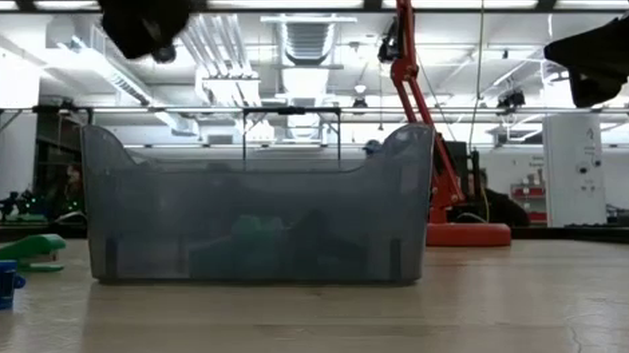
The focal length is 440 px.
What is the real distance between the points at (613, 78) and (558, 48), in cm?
5.8
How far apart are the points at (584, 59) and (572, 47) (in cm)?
1.4
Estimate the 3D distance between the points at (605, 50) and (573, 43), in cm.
2.4
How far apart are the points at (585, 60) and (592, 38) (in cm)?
1.9
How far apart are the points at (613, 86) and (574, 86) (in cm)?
6.9
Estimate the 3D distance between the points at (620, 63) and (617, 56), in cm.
0.6
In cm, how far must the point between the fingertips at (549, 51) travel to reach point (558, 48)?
0.8
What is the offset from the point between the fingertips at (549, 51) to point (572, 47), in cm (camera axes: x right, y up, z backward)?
1.3, 0.1, 0.9
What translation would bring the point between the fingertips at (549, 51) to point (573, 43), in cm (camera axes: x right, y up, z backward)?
1.4, 0.4, 0.9
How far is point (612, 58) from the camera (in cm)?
34.8
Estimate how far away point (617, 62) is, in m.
0.35
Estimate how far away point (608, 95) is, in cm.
41.7
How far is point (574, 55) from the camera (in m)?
0.36
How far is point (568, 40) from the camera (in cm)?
35.9
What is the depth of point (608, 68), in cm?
35.7
